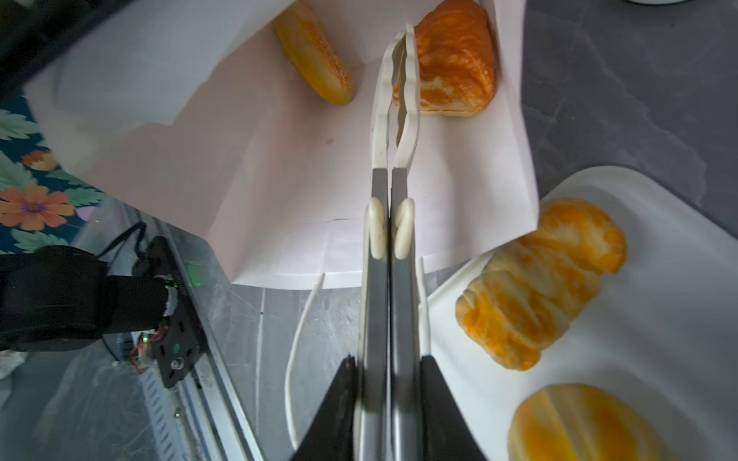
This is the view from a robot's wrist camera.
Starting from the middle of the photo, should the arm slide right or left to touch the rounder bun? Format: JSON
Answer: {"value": "right"}
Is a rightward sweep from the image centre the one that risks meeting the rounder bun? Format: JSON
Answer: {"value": "yes"}
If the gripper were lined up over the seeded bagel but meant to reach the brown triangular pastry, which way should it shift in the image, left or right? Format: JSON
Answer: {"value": "right"}
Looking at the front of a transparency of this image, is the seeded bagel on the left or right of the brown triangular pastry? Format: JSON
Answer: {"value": "left"}
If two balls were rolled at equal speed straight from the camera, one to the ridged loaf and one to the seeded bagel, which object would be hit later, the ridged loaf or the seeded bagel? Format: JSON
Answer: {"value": "the seeded bagel"}
